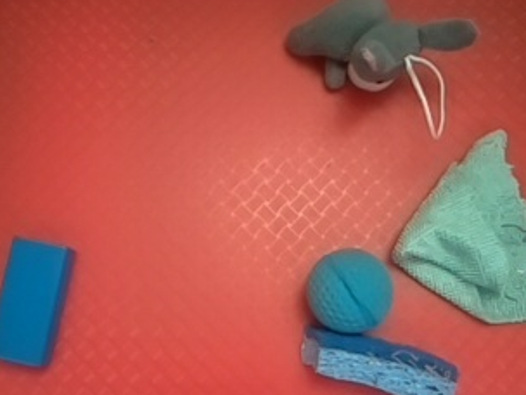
**Give me the depth of the blue block seen at 33,302.**
28.4 centimetres

**How wide is the blue block seen at 33,302 where the fingers would close on it?**
3.2 centimetres

**How long is the blue block seen at 33,302 please?**
6.2 centimetres

